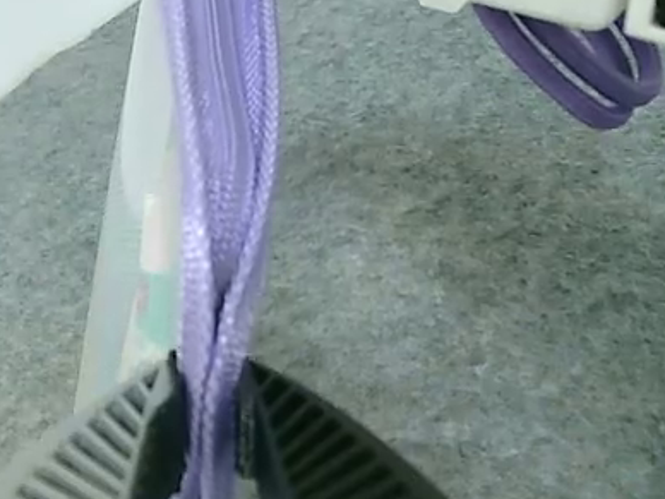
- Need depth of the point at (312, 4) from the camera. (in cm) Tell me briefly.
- The point at (312, 4) is at a depth of 54.3 cm.
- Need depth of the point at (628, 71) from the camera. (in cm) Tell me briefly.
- The range from the camera to the point at (628, 71) is 17.5 cm.
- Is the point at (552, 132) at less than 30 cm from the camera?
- No
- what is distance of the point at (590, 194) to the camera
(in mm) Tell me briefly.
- Looking through the camera, the point at (590, 194) is about 368 mm away.
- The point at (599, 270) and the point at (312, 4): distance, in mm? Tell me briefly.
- Straight-line distance, the point at (599, 270) to the point at (312, 4): 301 mm.
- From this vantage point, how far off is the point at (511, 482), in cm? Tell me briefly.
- The point at (511, 482) is at a depth of 27.4 cm.
